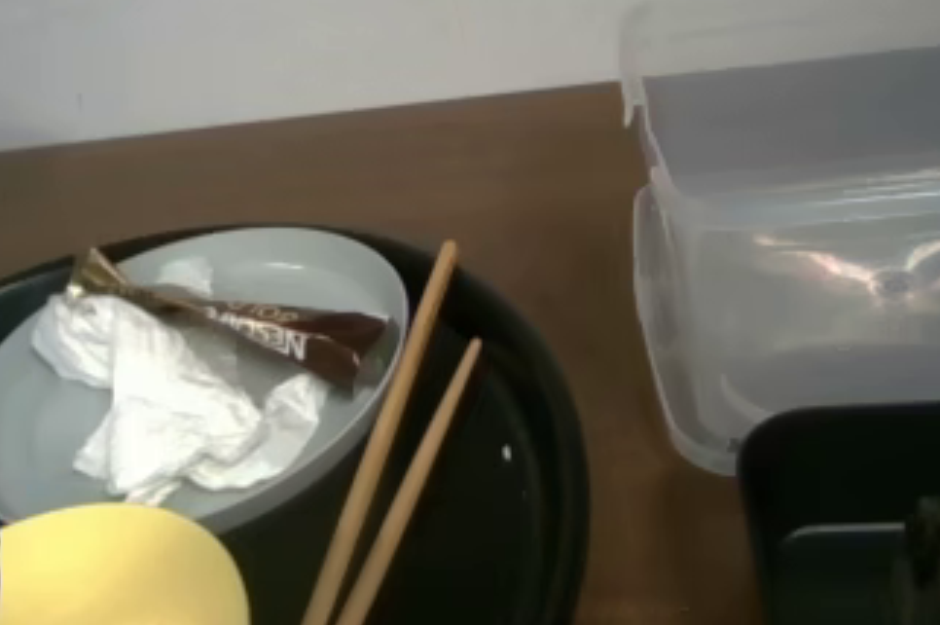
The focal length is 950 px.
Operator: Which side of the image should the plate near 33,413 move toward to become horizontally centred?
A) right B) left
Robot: A
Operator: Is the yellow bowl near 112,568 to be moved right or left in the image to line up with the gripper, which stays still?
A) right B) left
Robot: A
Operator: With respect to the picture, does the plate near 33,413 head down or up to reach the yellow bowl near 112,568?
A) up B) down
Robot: B
